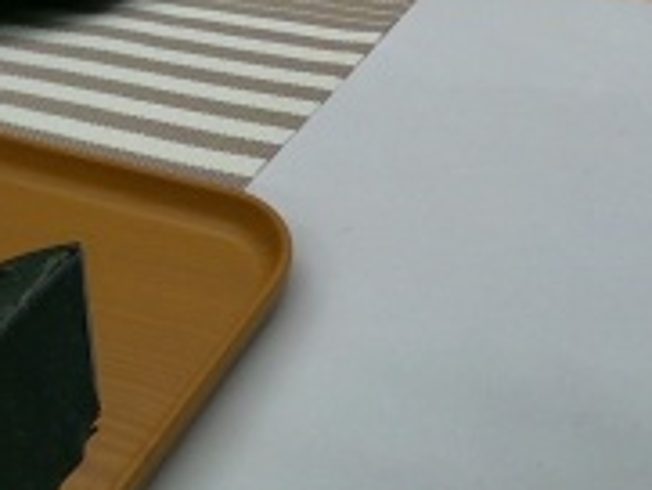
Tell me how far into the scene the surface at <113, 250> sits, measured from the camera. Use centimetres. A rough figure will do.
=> 24 centimetres
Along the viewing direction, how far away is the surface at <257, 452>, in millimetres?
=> 187 millimetres
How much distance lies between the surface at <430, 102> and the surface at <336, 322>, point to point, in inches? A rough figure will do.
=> 5 inches
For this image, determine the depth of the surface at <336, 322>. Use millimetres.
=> 218 millimetres
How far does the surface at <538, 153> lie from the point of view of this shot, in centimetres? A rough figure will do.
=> 28 centimetres
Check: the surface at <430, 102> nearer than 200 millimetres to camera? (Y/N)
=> N
